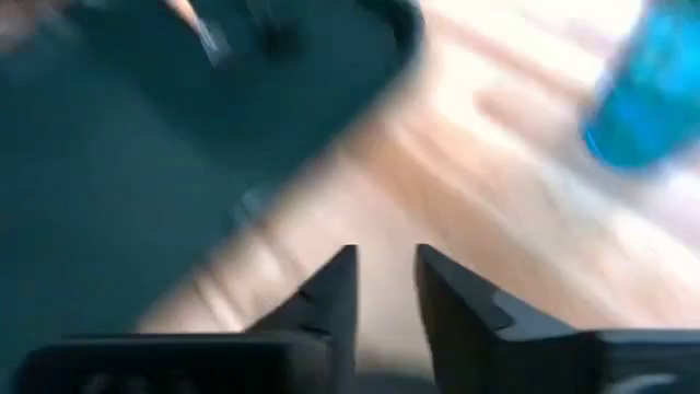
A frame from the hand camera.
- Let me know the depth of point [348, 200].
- About 26.3 cm.
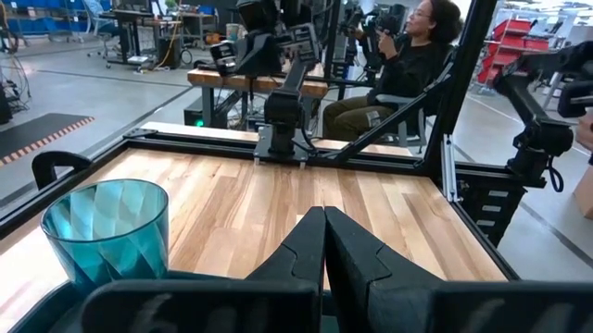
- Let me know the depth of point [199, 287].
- About 3.5 cm.
